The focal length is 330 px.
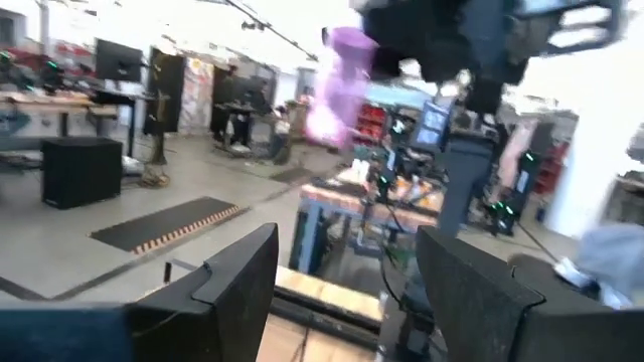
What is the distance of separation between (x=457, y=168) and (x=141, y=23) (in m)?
5.85

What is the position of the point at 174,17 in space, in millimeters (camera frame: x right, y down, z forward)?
(-2462, -2740, 5320)

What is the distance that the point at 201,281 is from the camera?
66 millimetres

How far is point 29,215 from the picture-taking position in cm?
259.5

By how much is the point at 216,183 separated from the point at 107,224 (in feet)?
5.77

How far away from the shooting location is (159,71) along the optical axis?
4433mm

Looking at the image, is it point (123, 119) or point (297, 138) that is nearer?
point (123, 119)

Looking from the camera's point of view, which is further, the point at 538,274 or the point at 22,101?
the point at 22,101

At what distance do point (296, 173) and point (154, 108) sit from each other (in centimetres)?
235.6

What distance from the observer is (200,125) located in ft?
19.29

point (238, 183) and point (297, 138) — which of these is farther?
point (297, 138)

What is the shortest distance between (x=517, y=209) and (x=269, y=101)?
4.83 meters

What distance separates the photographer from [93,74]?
3495mm

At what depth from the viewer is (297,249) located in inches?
88.88

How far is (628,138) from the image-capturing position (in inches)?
152.79

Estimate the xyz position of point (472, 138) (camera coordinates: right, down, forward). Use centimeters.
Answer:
(22.8, -7.0, 49.8)

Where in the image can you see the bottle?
(337, 92)

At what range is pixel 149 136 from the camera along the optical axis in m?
4.86
